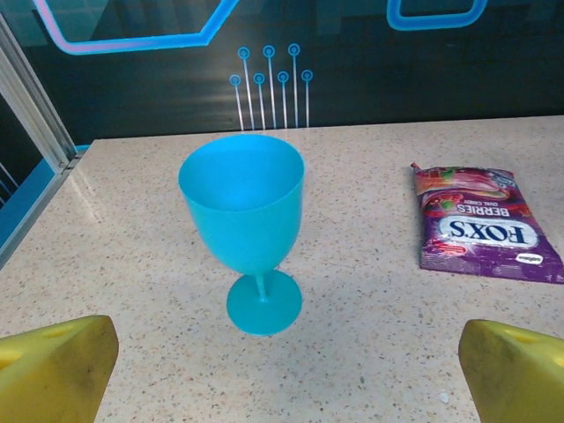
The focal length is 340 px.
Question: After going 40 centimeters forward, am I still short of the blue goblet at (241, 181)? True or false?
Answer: False.

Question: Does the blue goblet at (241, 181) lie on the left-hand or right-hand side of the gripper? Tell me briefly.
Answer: Left, as far as I can tell.

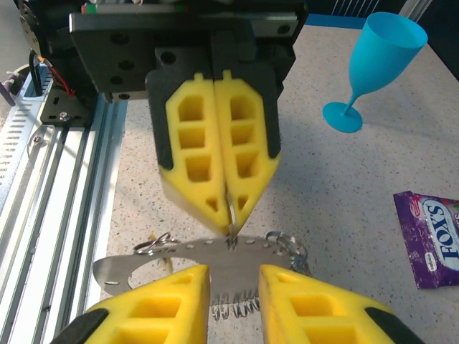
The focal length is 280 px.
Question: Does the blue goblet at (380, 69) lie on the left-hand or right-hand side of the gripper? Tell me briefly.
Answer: Right, as far as I can tell.

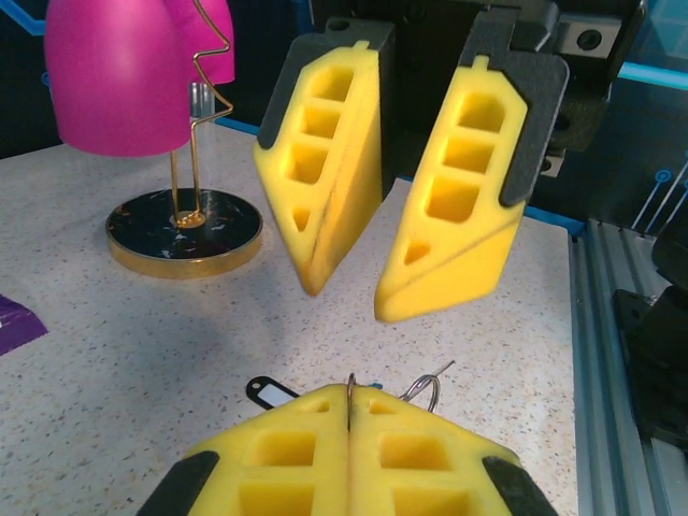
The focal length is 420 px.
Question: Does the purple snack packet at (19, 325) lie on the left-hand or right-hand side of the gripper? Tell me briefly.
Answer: Left, as far as I can tell.

